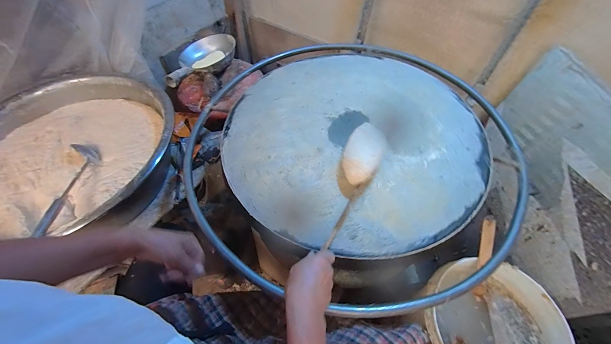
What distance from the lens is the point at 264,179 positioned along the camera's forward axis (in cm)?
57.8

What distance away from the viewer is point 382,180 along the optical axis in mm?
565

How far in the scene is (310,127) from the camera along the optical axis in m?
0.66

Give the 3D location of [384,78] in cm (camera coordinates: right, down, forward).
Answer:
(22.8, -27.1, 75.8)

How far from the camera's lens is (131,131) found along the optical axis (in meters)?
0.83

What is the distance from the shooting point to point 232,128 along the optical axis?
67.1cm

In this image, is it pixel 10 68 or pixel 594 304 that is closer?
pixel 594 304

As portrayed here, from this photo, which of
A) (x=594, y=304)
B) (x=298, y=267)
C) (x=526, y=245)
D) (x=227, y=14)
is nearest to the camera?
(x=298, y=267)

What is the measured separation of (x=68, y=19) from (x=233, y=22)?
2.139 ft

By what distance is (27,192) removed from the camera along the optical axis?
2.293 feet

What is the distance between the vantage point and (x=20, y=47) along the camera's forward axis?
0.78 meters

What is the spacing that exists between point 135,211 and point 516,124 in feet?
3.73

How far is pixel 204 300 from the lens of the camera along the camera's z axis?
0.61 meters

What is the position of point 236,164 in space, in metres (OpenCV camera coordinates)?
(-0.159, -0.017, 0.606)

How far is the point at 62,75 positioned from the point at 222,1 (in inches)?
28.21

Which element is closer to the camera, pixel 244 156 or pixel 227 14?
pixel 244 156

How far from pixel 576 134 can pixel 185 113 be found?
1.18 metres

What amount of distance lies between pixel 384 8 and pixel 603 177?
0.77 meters

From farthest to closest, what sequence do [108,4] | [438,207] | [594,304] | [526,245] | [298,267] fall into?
[108,4]
[526,245]
[594,304]
[438,207]
[298,267]

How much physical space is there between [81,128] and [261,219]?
71.5 centimetres

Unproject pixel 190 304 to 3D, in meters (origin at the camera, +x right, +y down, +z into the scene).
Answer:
(-0.258, 0.297, 0.587)

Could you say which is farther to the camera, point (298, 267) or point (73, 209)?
point (73, 209)

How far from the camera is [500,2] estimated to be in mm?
729
